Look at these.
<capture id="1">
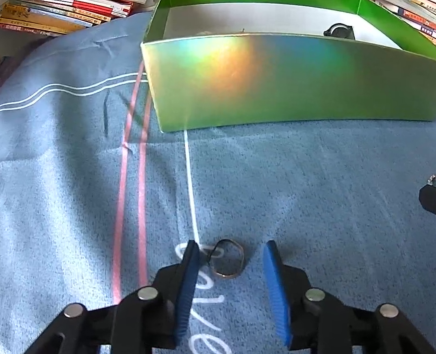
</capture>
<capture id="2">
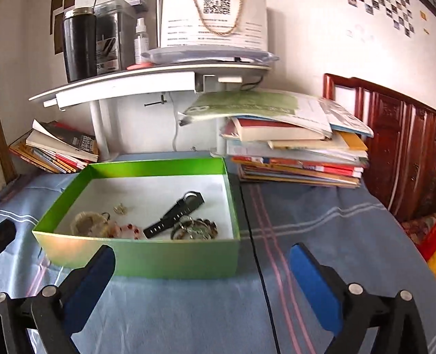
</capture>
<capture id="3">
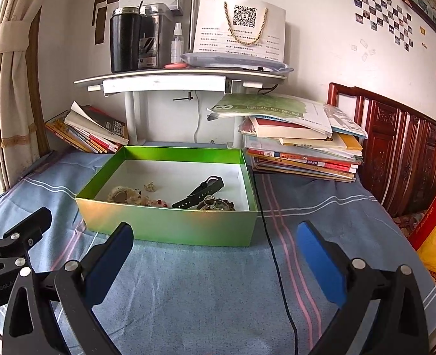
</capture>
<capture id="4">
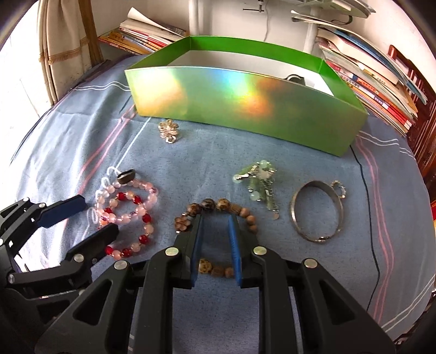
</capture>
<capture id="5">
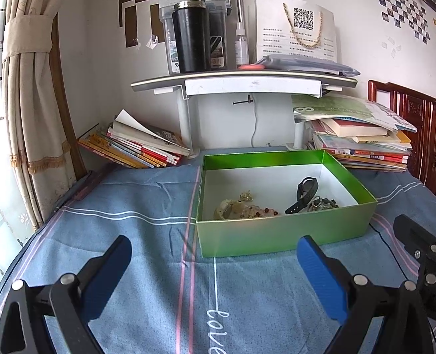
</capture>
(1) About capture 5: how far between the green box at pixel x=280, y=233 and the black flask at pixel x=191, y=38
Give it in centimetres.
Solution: 37.3cm
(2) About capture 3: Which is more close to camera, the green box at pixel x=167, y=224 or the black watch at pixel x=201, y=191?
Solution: Pretty sure it's the green box.
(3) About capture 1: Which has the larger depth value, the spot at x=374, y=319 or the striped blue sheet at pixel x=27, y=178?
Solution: The striped blue sheet at pixel x=27, y=178, I'd say.
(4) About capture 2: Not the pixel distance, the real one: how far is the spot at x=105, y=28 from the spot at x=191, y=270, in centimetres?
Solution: I get 48.2cm.
